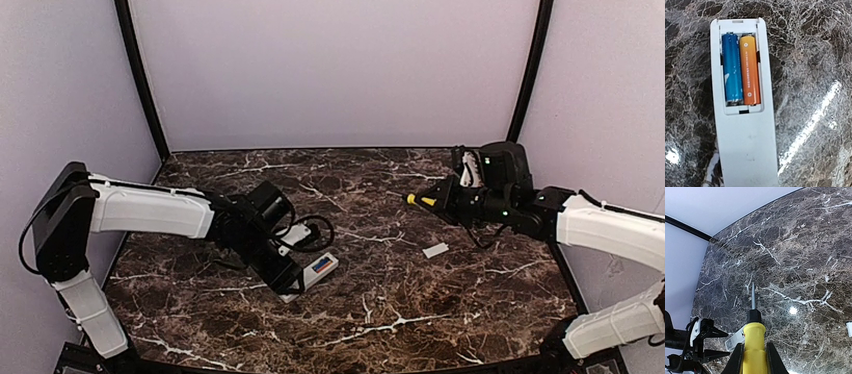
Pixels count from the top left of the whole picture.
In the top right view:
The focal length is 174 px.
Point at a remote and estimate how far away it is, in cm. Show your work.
Pixel: (747, 143)
Edges: (715, 128), (774, 123)
Size in the image = sqrt((774 - 715)^2 + (128 - 123)^2) = 59 px
Actual size: about 3.5 cm
Distance from the camera = focal length * actual size / size in the image = 174 * 3.5 / 59 = 10.3 cm
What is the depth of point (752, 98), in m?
0.102
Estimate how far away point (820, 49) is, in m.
0.131
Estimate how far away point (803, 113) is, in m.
0.130
